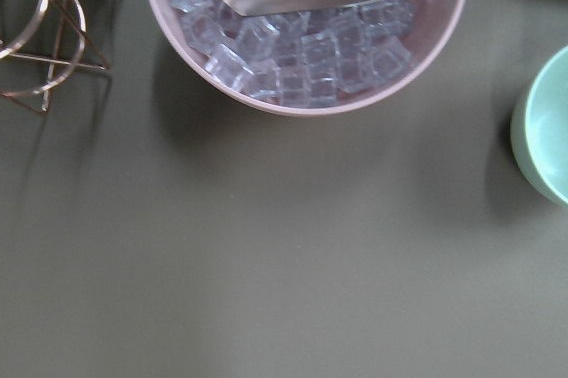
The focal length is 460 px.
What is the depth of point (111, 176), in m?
0.358
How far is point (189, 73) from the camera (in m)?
0.367
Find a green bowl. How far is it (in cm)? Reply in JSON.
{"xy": [556, 114], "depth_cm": 37.9}
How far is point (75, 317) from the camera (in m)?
0.351
